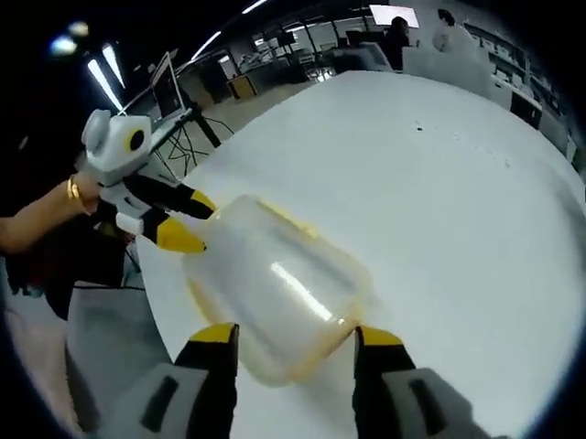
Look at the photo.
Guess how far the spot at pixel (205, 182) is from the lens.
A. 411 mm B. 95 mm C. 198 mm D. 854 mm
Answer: A. 411 mm
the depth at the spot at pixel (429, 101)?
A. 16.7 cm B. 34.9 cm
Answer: B. 34.9 cm
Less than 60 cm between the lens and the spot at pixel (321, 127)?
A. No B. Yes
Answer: B. Yes
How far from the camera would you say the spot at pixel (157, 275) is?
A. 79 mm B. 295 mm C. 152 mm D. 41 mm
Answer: B. 295 mm
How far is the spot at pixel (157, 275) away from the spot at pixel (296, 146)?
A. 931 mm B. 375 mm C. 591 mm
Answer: B. 375 mm
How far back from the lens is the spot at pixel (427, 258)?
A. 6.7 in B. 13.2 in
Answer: A. 6.7 in
